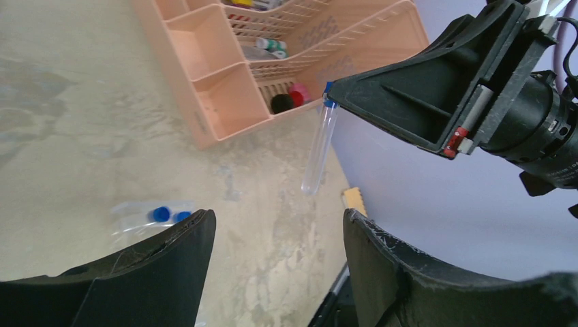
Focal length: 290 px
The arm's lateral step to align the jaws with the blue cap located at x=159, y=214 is 10.3 cm left.
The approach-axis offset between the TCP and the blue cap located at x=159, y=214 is 5.2 cm.
